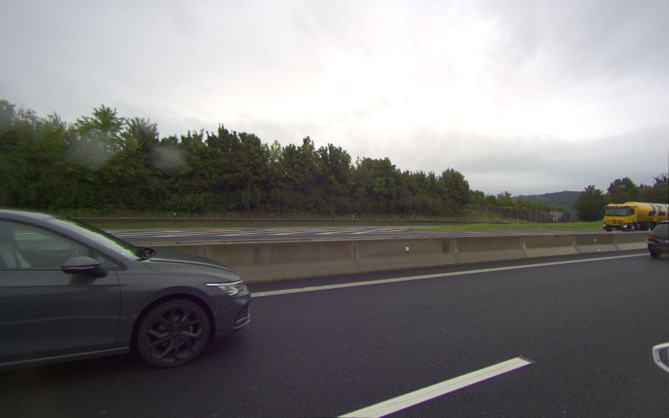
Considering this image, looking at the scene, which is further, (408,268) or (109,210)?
(109,210)

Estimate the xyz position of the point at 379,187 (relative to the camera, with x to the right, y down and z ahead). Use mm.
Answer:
(7268, -3908, 58711)

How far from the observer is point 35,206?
30.9m

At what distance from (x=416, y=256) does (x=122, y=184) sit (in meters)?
35.8

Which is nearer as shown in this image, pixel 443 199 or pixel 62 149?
pixel 62 149

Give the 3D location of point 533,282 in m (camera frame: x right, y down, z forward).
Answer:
(4.23, 1.46, 7.39)

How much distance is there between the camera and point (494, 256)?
10936 millimetres

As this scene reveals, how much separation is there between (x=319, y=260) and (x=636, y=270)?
8.68 m

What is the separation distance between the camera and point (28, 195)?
3008 centimetres

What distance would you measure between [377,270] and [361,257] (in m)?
0.54

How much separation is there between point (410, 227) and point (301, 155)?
2470 centimetres

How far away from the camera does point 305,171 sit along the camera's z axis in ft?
161

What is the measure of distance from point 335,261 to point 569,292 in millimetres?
4778

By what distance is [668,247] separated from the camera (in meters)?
12.0

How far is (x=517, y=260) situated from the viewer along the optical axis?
35.9 ft

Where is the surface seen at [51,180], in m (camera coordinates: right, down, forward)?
(-26.31, -2.69, 31.57)

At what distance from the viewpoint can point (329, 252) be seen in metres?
8.06

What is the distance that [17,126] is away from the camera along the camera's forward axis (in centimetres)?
3192

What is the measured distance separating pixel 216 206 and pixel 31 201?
16.5m

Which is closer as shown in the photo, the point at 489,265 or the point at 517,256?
the point at 489,265

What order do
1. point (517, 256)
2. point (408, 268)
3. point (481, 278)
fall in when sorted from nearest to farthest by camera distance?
point (481, 278), point (408, 268), point (517, 256)

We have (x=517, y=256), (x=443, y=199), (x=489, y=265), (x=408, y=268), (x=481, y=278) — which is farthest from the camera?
(x=443, y=199)

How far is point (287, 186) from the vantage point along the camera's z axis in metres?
47.9
